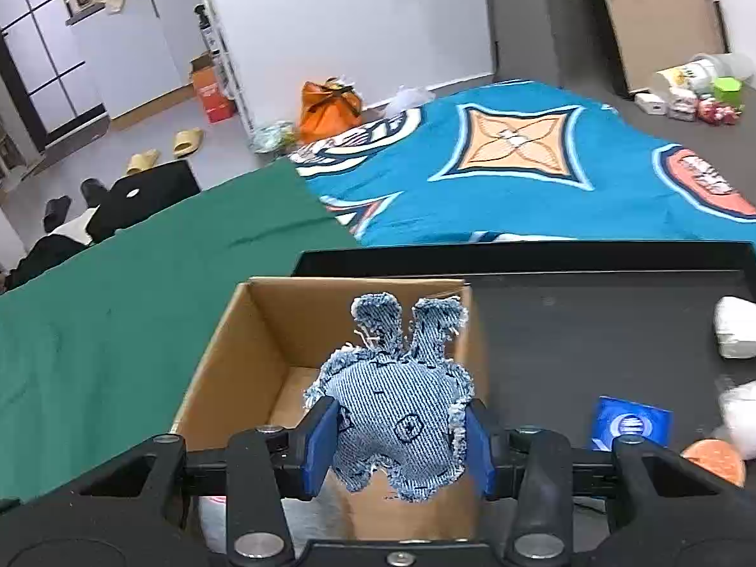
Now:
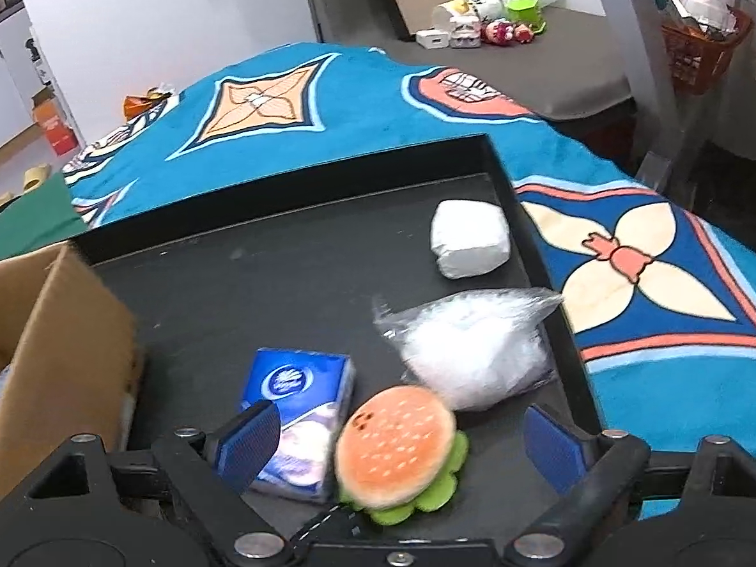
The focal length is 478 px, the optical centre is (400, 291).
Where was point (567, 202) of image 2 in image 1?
out of view
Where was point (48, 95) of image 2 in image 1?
[208, 62]
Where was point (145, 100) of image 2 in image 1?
[324, 88]
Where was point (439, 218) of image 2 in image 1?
[724, 311]
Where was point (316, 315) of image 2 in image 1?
[628, 371]
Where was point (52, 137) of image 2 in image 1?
[207, 103]
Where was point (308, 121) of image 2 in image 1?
[574, 176]
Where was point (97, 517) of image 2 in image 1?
on the gripper
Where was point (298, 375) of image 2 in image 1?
[640, 423]
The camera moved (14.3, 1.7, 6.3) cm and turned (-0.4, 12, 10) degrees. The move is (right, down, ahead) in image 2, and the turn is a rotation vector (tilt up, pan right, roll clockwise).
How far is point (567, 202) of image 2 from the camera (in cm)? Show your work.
Match in image 1: out of view, so can't triangulate
Depth ≈ 28.6 cm
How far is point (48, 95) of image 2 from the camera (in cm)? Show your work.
Match in image 1: (208, 62)
Lens distortion: too large to triangulate
Depth ≈ 142.2 cm
